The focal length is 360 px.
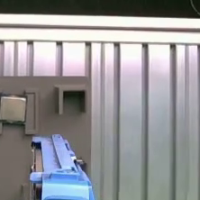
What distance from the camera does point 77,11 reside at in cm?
130.7

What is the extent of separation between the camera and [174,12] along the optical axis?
4.563 ft

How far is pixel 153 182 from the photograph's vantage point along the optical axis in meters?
0.52

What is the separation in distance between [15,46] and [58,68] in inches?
2.61

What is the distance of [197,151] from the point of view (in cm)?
53.0

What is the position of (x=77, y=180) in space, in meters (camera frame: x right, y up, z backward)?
(-0.009, -0.030, -0.139)

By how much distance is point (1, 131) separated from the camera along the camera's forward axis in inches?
17.79

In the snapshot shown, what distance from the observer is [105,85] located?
498mm

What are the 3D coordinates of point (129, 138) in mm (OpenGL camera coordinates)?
(38, -51, -508)

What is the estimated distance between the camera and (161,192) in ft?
1.71

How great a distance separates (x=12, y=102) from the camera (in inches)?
17.71

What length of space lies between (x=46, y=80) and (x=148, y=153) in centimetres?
17.3

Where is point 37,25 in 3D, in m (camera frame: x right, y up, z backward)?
(-0.085, 0.101, -0.473)

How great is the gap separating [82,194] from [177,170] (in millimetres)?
415

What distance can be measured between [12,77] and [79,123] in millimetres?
109

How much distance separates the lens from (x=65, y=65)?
19.03 inches

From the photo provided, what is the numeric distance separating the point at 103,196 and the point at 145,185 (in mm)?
61

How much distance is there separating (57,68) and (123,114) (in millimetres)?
110
